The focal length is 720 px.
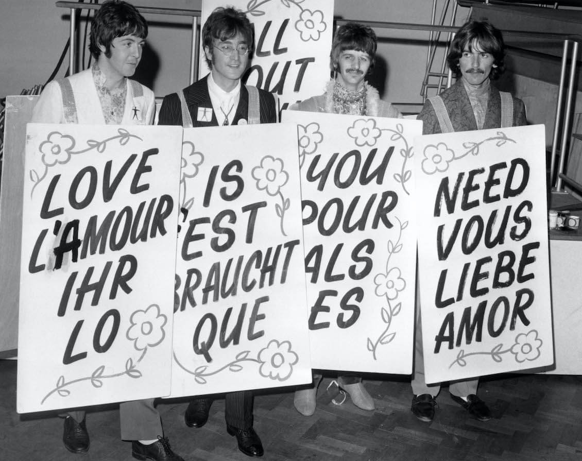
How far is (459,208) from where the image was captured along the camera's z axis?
262cm

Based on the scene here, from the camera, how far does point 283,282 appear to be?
2453mm

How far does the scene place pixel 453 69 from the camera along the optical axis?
2909 mm

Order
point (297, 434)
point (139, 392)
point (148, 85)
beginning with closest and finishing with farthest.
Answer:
point (139, 392), point (297, 434), point (148, 85)

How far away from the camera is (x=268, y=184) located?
7.93ft

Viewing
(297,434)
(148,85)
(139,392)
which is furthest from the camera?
(148,85)

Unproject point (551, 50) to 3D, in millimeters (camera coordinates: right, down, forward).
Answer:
(2061, -1427, 5747)

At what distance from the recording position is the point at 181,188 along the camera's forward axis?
2.36 meters

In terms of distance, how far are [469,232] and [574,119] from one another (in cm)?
330

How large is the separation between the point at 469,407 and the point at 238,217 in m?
1.36

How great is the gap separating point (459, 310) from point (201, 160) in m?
1.10

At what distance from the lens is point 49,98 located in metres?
2.35

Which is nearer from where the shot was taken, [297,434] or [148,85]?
[297,434]

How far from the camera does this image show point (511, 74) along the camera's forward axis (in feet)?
22.1

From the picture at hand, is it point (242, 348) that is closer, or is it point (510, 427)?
point (242, 348)

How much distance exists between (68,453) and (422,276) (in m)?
1.42

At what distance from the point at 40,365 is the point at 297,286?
86 centimetres

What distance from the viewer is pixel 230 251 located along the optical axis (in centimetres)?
241

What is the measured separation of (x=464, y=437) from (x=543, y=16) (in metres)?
4.27

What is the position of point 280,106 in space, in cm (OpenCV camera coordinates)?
(-5, -55, 320)

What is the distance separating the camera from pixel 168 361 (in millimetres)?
2376

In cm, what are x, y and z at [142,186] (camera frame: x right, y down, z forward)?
(-47, -14, 229)
